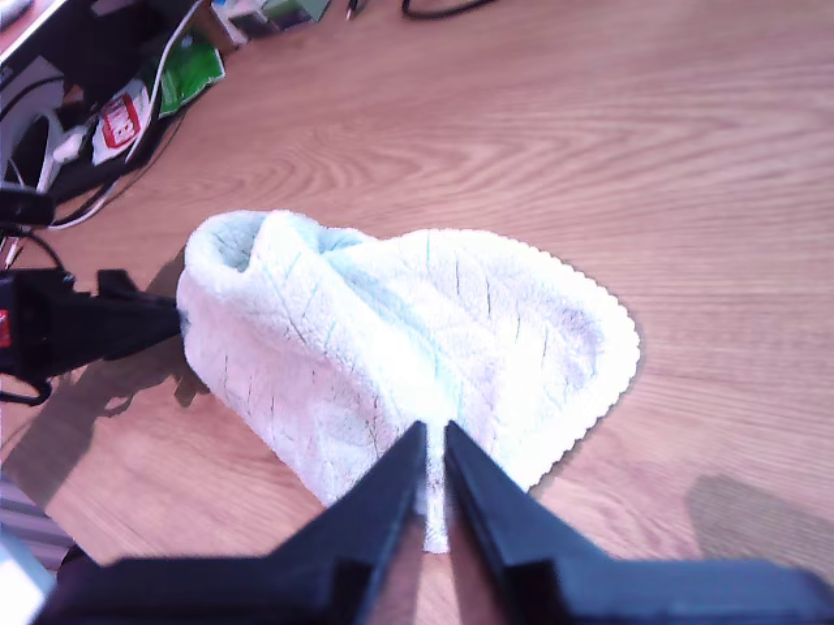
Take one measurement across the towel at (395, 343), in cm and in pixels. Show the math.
Actual size ~ 13.2 cm
Opposite edges: (323, 503), (447, 229)
Size in pixels = sqrt((447 - 323)**2 + (503 - 229)**2) = 301 px
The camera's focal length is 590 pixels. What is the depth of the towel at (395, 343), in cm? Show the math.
Depth = focal length * actual size / size in pixels = 590 * 13.2 / 301 = 25.9 cm
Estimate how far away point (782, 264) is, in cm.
20.0
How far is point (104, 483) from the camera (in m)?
0.383
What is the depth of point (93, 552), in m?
0.353
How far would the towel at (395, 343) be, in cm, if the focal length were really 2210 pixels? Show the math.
Depth = focal length * actual size / size in pixels = 2210 * 13.2 / 301 = 96.9 cm
